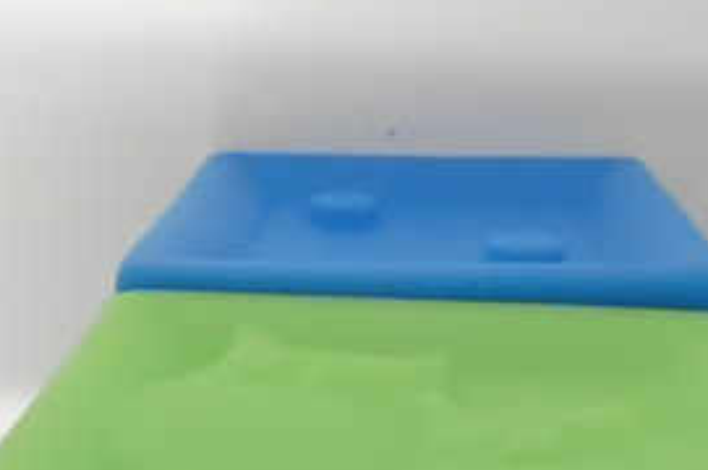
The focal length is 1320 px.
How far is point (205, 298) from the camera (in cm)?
11.1
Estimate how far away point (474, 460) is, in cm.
8.9
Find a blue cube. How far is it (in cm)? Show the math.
Pixel: (382, 225)
Edges: (163, 216), (700, 237)
Span in the image = sqrt((700 - 163)^2 + (237 - 216)^2) = 537 px
Real span ≈ 5.3 cm
Distance = focal length * real span / span in the image = 1320 * 5.3 / 537 = 13.0 cm
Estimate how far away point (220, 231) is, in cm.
12.9
